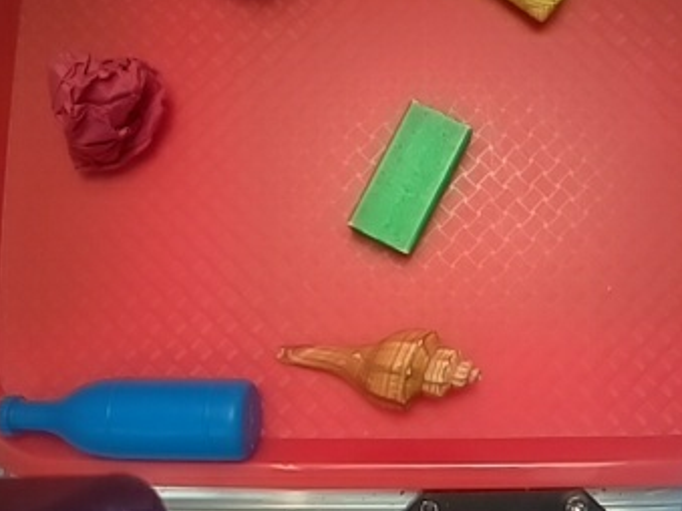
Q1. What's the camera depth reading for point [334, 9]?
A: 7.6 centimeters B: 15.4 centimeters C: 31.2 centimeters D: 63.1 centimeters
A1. C

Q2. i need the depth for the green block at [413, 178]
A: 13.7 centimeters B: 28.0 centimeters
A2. B

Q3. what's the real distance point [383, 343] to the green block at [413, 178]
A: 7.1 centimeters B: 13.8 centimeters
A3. A

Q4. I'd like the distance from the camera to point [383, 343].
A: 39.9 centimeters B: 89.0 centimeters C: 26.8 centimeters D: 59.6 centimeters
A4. C

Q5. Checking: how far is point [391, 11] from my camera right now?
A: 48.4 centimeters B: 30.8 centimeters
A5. B

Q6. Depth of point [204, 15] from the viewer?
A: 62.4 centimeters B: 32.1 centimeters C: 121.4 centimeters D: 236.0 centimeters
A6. B

